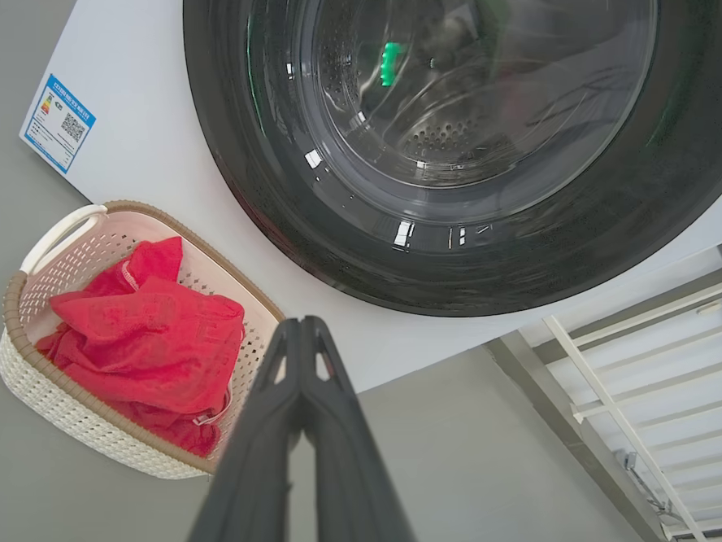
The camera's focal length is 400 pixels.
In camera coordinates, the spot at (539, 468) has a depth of 124 centimeters.
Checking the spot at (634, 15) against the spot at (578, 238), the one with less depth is the spot at (634, 15).
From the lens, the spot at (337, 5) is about 32 centimeters away.
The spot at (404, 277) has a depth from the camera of 41 centimeters.
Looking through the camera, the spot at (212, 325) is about 34 centimeters away.
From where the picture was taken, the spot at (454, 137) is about 37 centimeters away.
